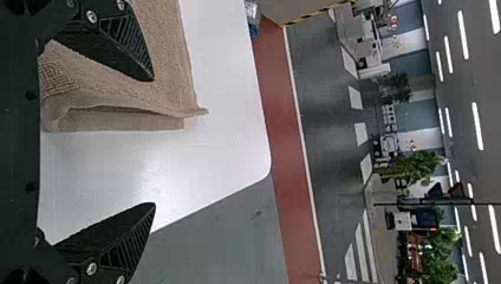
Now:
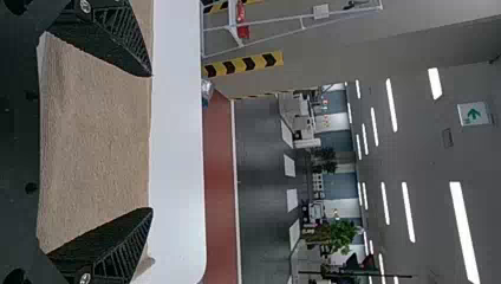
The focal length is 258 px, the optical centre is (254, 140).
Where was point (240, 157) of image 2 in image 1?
[300, 92]
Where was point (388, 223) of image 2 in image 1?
[481, 148]
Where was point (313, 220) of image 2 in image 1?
[386, 154]
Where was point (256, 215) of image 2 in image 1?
[324, 152]
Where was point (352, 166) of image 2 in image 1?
[431, 91]
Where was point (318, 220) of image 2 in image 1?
[392, 153]
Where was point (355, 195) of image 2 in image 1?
[435, 124]
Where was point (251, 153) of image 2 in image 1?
[311, 87]
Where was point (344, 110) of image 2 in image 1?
[419, 25]
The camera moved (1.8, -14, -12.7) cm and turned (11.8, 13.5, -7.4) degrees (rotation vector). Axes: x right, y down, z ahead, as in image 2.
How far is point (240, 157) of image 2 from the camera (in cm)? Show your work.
Same point in image 1: (300, 92)
Lens distortion: small
Without the rotation = (300, 92) rotated by (-11.8, -13.5, 7.4) degrees = (241, 148)
Parallax in y = 148 − 157 = -9 px, too small to triangulate
Depth by eye ≈ 337.9 cm
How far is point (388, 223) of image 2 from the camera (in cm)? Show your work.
Same point in image 1: (481, 148)
Lens distortion: small
Without the rotation = (481, 148) rotated by (-11.8, -13.5, 7.4) degrees = (390, 219)
Parallax in y = 219 − 223 = -4 px, too small to triangulate
Depth by eye ≈ 763.8 cm
